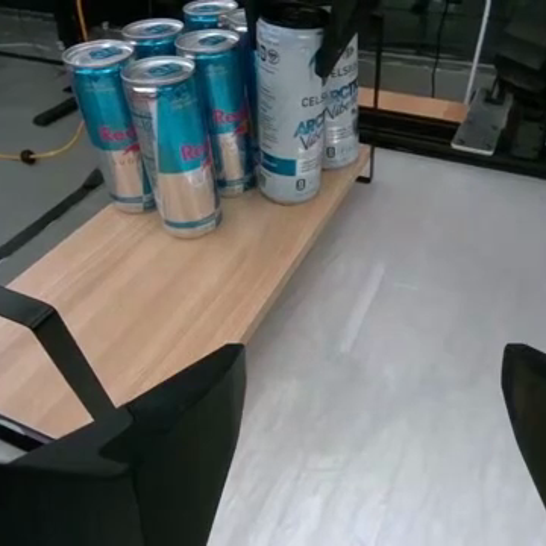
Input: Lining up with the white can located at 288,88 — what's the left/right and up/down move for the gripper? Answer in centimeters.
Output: 4.0 centimeters to the left, then 6.3 centimeters up
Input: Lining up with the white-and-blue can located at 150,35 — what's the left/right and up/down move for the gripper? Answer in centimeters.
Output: 15.6 centimeters to the left, then 10.6 centimeters up
